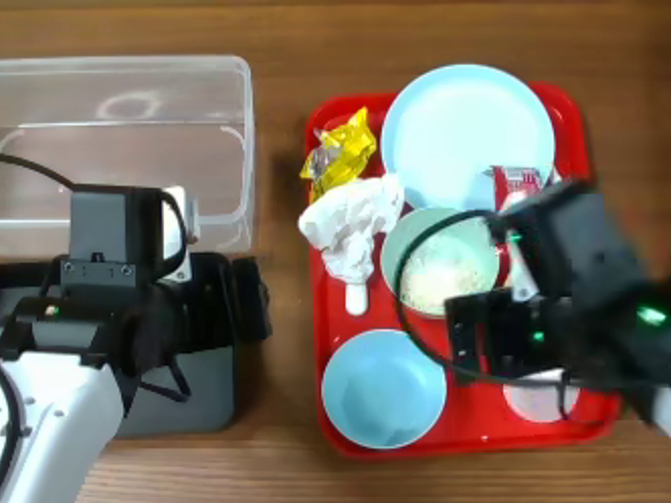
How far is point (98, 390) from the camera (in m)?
0.529
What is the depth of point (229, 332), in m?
0.726
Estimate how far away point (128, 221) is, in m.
0.608
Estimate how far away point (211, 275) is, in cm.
72.1
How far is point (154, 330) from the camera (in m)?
0.605
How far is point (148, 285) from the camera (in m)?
0.677
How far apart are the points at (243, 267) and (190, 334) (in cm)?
7.1
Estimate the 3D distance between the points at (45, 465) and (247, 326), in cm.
28.0
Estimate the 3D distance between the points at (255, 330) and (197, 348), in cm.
4.8
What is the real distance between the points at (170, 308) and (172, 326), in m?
0.013
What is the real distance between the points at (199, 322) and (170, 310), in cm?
5.2
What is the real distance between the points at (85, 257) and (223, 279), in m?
0.137
